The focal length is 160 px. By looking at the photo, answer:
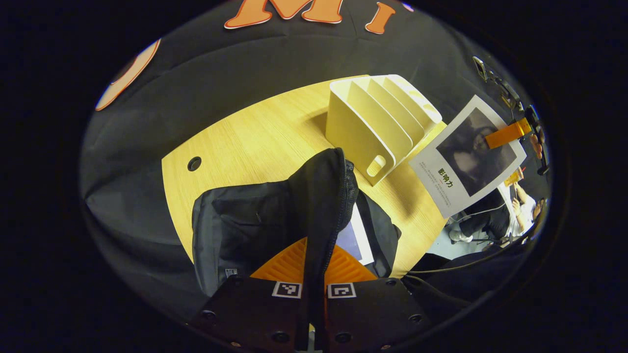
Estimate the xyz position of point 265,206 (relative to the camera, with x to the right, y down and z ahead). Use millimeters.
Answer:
(-99, 62, 312)

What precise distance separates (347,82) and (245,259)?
1.634ft

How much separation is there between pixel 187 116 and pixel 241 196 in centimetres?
35.8

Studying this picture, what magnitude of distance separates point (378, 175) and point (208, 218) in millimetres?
386

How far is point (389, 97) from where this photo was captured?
0.331m

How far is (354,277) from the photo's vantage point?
80 mm

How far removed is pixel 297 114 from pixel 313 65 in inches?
10.00

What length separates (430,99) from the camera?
2.477 feet

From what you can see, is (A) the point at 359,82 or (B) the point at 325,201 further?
(A) the point at 359,82

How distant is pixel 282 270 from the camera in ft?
0.285

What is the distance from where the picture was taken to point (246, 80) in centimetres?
36.6

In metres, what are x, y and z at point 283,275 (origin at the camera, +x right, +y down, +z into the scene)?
(-0.018, 0.069, 0.082)

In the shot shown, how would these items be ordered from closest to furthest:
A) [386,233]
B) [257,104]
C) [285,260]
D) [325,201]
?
[285,260] < [325,201] < [386,233] < [257,104]

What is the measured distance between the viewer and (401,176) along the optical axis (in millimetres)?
404

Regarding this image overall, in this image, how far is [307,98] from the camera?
53.3 cm

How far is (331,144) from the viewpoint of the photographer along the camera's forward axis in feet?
1.434

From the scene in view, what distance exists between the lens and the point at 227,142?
16.62 inches

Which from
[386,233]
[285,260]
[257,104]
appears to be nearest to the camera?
[285,260]

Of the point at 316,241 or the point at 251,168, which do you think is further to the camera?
the point at 251,168

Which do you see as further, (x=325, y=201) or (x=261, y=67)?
(x=261, y=67)

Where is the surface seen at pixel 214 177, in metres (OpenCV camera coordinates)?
(-0.267, -0.008, 0.368)

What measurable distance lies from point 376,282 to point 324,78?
2.540 ft

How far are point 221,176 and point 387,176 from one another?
453 millimetres
